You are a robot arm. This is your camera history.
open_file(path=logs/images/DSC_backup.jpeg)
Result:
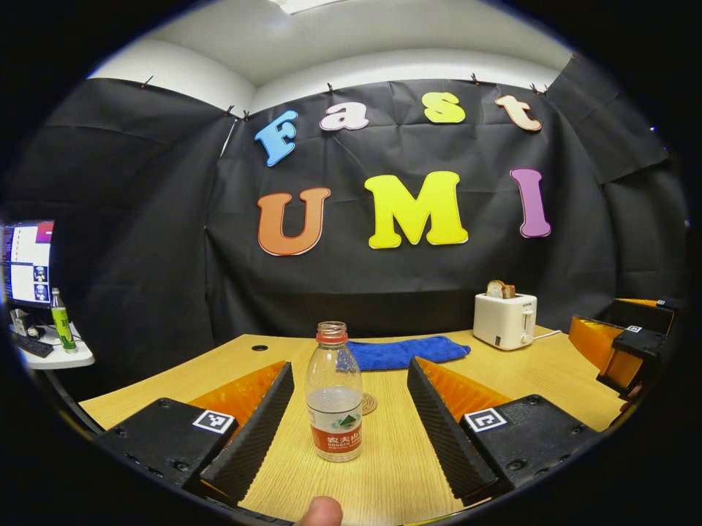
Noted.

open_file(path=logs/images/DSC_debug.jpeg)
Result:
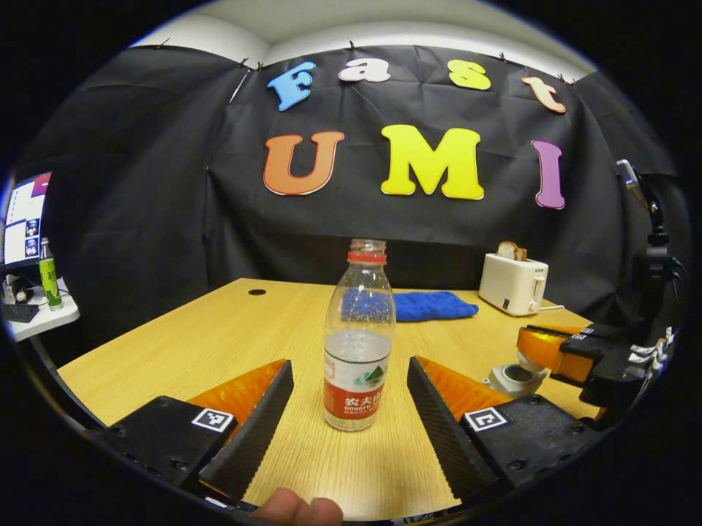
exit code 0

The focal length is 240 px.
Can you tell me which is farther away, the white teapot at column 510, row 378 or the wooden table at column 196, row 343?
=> The wooden table, by depth.
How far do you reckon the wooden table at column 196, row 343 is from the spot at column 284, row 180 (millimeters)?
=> About 663 mm, straight-line.
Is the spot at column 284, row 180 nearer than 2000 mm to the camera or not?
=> yep
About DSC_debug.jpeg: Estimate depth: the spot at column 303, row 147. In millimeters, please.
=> Looks like 746 mm.
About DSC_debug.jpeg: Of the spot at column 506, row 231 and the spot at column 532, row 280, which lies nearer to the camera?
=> That would be the spot at column 532, row 280.
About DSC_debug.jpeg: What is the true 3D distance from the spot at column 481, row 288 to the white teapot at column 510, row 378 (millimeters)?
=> Straight line: 473 mm.
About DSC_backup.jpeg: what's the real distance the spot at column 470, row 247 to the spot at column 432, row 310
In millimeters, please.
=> My estimate is 272 mm.
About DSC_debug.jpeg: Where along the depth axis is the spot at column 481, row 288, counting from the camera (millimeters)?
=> 619 mm from the camera.
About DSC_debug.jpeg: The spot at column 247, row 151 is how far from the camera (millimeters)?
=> Its depth is about 762 mm.
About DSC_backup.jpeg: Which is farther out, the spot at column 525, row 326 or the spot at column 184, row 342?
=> It would be the spot at column 184, row 342.
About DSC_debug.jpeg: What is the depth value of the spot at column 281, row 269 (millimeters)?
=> 791 mm from the camera.
